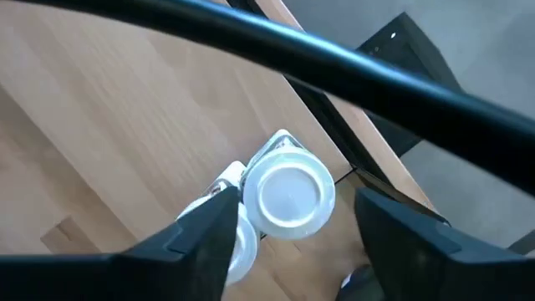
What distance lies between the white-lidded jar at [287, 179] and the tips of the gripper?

2.6 cm

